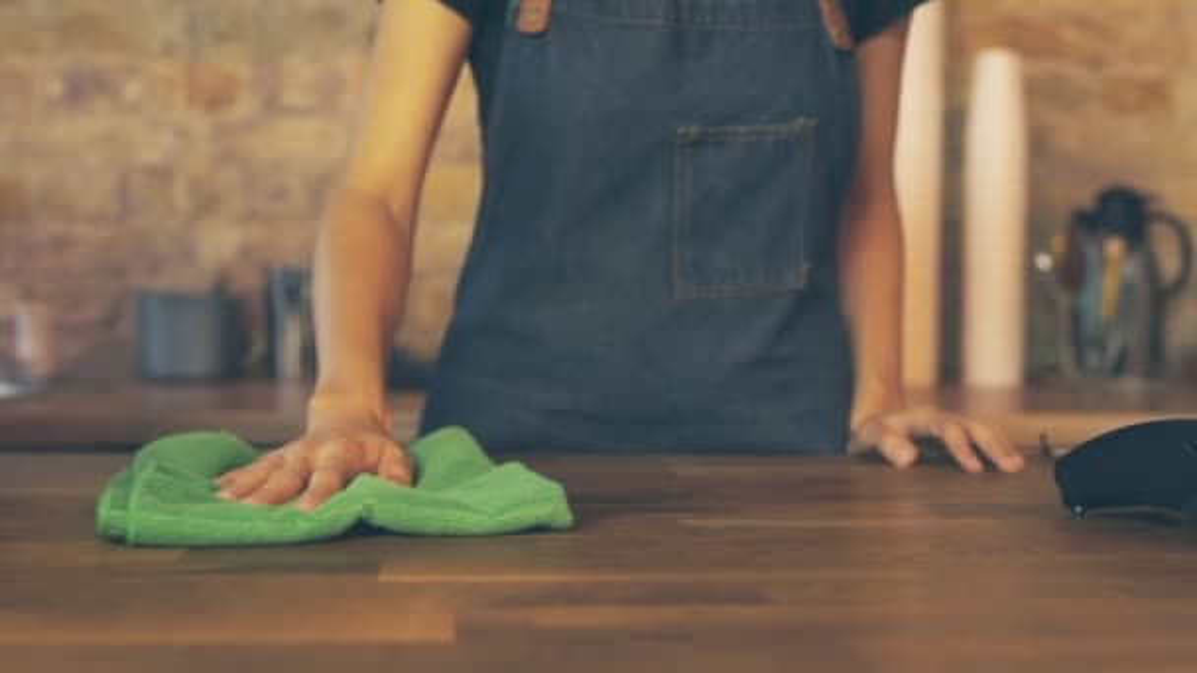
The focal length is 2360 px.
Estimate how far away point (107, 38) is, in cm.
317.9
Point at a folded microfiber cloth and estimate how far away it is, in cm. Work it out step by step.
Position in the image: (377, 500)
Edges: (97, 500), (562, 492)
Apparent span = √((562 - 97)² + (500 - 492)²) = 465 px
True span ≈ 27.2 cm
Depth = focal length × true span / apparent span = 2360 × 27.2 / 465 = 138.0 cm
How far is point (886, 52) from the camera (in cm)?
212.3
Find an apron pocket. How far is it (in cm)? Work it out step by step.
Position in the image: (741, 209)
Edges: (721, 296), (760, 124)
Apparent span = √((760 - 721)² + (296 - 124)²) = 176 px
True span ≈ 15.5 cm
Depth = focal length × true span / apparent span = 2360 × 15.5 / 176 = 207.8 cm
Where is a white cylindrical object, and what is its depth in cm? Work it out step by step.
Position in the image: (997, 223)
Edges: (993, 384), (997, 50)
Apparent span = √((997 - 993)² + (384 - 50)²) = 334 px
True span ≈ 42.3 cm
Depth = focal length × true span / apparent span = 2360 × 42.3 / 334 = 298.9 cm
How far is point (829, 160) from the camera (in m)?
2.11
